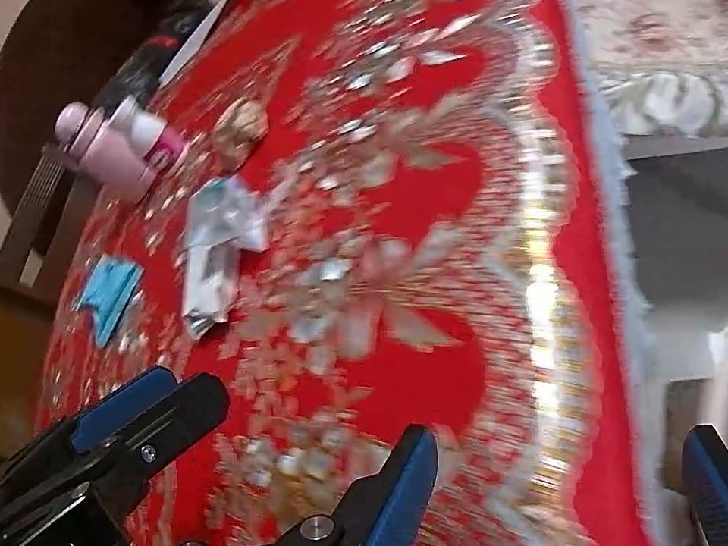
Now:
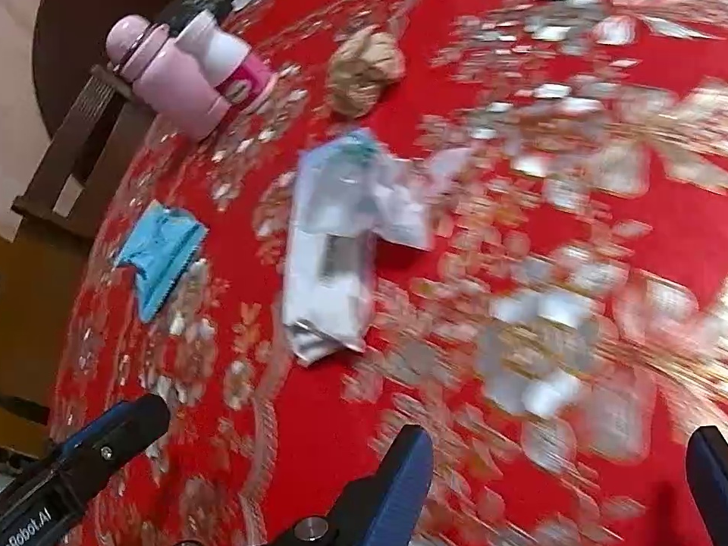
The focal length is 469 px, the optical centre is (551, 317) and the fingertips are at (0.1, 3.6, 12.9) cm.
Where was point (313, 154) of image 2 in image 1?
[194, 197]
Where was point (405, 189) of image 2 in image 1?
[255, 213]
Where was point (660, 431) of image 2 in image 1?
[381, 335]
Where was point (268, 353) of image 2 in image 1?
[179, 343]
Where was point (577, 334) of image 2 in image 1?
[339, 284]
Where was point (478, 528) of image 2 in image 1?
[283, 424]
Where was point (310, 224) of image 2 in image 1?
[189, 243]
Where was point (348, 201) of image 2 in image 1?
[212, 224]
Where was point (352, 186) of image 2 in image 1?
[213, 213]
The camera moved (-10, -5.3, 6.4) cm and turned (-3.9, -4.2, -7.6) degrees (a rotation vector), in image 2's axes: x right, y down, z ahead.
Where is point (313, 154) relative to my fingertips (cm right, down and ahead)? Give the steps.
Match in image 1: (194, 197)
Lens distortion: too large to triangulate
Depth by eye ≈ 23.2 cm
Right of the camera ≈ -13.6 cm
Down from the camera ≈ -9.3 cm
Offset = (right, down, depth) - fingertips = (-13.6, -9.3, 23.2) - (0.1, 3.6, 12.9) = (-13.7, -12.9, 10.3) cm
Between the fingers? no
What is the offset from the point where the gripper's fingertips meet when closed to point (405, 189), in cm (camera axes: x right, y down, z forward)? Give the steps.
Match in image 1: (255, 213)
Lens distortion: too large to triangulate
Depth by eye ≈ 19.7 cm
Right of the camera ≈ -6.5 cm
Down from the camera ≈ -5.7 cm
Offset = (right, down, depth) - fingertips = (-6.5, -5.7, 19.7) - (0.1, 3.6, 12.9) = (-6.6, -9.3, 6.8) cm
Between the fingers? no
